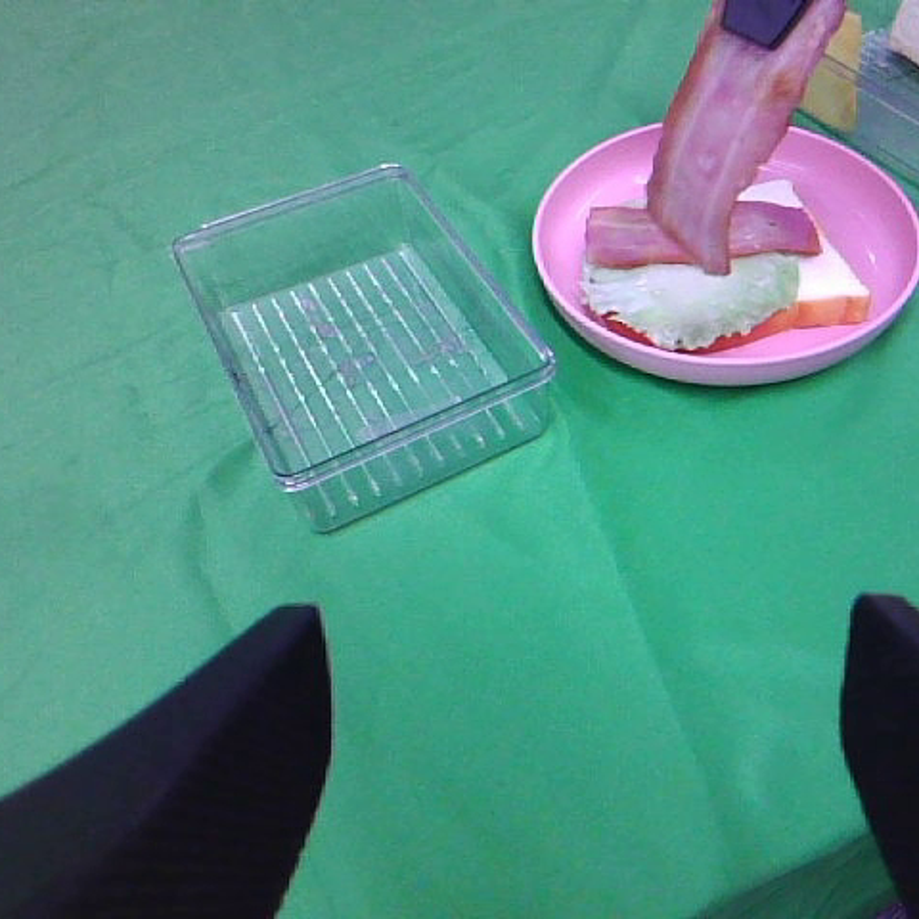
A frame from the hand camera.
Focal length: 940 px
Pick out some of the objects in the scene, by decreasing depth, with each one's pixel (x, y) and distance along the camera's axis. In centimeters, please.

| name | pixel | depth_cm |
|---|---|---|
| yellow cheese block | [831, 92] | 60.6 |
| clear plastic tray | [370, 358] | 50.2 |
| bread slice | [828, 291] | 49.2 |
| lettuce leaf | [682, 307] | 48.3 |

